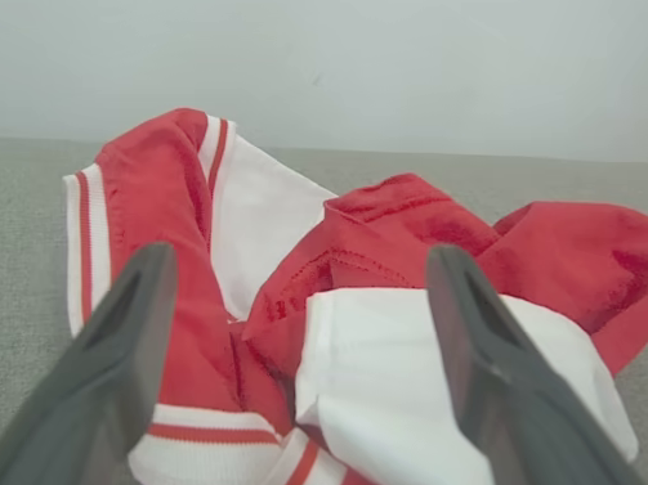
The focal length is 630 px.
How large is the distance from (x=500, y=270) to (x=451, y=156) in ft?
0.961

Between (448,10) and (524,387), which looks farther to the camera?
(448,10)

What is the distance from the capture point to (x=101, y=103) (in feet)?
1.877

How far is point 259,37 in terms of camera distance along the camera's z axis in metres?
0.594

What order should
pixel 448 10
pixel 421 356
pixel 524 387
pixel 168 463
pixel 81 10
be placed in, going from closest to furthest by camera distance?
1. pixel 524 387
2. pixel 168 463
3. pixel 421 356
4. pixel 81 10
5. pixel 448 10

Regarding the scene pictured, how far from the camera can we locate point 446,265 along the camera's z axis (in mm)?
103

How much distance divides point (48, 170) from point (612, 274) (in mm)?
313

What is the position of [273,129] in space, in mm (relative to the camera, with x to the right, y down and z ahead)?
(-53, -120, 649)

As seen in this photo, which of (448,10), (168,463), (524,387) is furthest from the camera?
(448,10)

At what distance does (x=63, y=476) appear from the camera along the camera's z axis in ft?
0.216

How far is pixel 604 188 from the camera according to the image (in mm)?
544

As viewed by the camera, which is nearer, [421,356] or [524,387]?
[524,387]

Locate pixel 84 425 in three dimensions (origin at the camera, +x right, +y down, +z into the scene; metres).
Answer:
(-0.029, 0.022, 0.072)

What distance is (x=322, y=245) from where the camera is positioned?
242mm

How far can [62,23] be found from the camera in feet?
1.726

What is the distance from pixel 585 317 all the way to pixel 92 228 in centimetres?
20.2

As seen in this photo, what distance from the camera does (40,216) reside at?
318 mm

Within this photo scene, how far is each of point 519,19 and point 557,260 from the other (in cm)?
48.8

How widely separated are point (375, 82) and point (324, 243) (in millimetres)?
458

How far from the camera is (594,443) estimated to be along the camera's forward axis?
0.072 meters

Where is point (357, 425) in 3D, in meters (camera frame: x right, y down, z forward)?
(0.008, 0.046, 0.157)

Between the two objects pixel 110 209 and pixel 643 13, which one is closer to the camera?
pixel 110 209

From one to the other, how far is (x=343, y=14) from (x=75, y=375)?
23.18 inches
